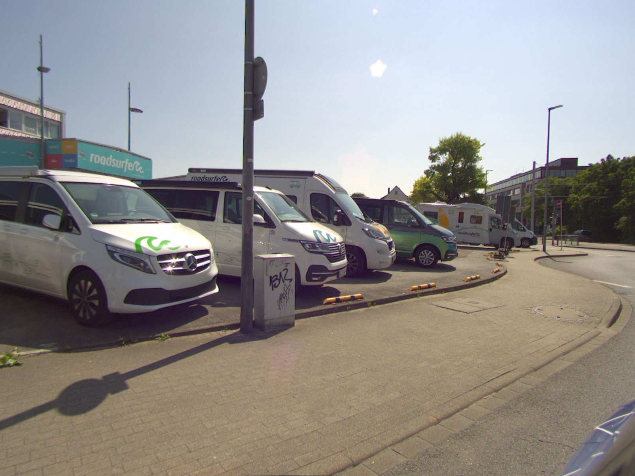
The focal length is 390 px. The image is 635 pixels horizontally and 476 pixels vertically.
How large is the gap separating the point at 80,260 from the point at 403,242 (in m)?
9.50

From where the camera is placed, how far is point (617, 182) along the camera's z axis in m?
64.1

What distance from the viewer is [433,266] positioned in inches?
484

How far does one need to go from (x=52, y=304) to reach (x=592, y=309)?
9.20m

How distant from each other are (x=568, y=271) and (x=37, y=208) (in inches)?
628

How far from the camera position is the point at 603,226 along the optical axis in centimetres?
6500

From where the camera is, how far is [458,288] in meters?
9.35

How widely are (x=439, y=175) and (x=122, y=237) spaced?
5326 centimetres

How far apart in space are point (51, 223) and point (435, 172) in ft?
174

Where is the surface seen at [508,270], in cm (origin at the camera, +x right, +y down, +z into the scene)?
(608, 100, 1303)

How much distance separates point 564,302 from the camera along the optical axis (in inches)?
325

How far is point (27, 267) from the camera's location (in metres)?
5.18

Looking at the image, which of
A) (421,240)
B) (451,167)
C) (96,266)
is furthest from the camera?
(451,167)

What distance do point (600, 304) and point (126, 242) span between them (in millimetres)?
8778

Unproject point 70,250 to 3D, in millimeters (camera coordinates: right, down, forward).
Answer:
(-3127, 150, 4792)

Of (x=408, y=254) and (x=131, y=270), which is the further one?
(x=408, y=254)

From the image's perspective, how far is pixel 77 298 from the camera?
4762mm

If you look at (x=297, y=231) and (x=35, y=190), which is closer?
(x=35, y=190)

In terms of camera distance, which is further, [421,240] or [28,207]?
[421,240]

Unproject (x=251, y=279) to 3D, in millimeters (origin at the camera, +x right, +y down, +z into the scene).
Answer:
(-881, 533, 5160)

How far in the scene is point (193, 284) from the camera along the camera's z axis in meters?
5.22

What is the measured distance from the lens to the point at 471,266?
1307cm

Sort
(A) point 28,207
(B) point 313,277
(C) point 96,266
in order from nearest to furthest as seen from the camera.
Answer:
(C) point 96,266
(A) point 28,207
(B) point 313,277
